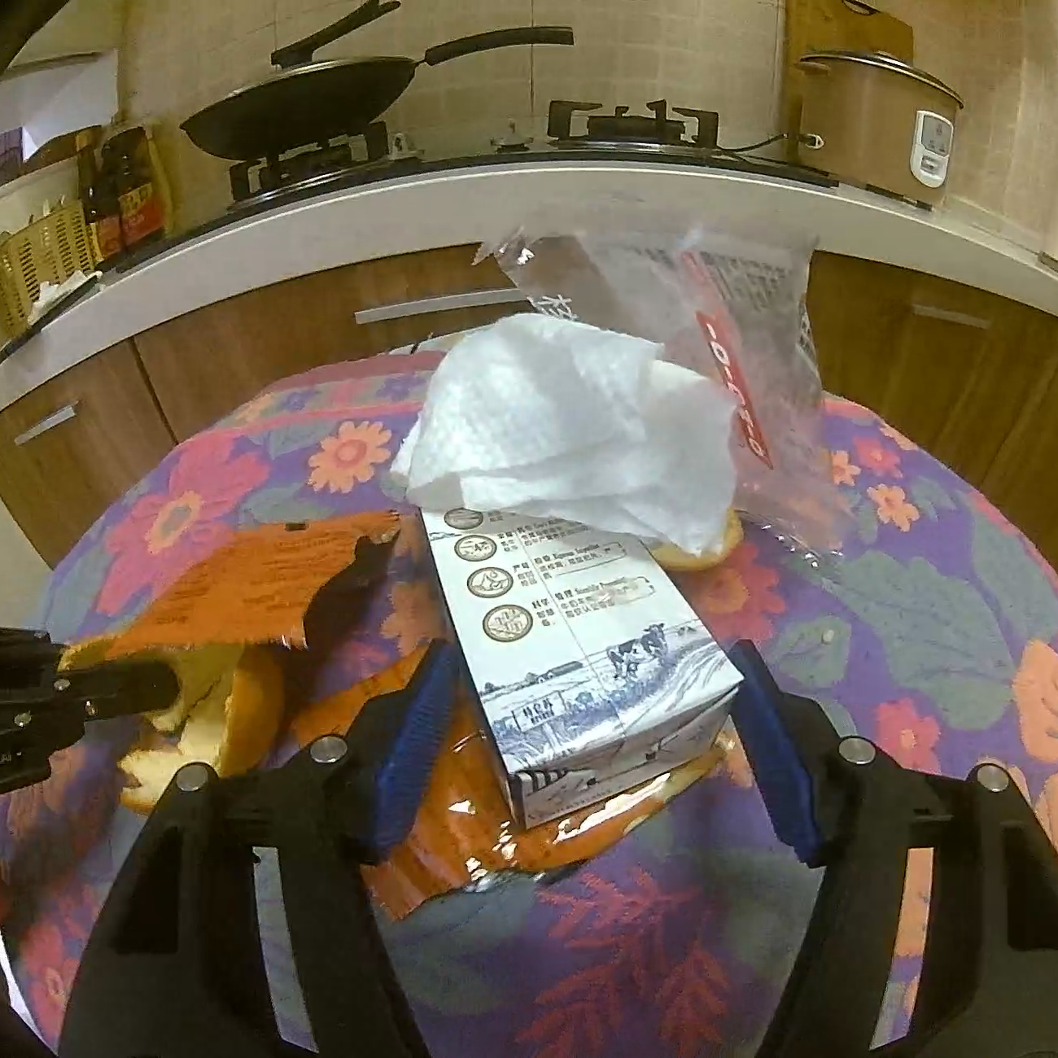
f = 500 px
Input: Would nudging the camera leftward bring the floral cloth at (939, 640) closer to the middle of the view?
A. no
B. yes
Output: A. no
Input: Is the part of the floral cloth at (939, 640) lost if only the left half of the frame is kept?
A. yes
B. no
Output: A. yes
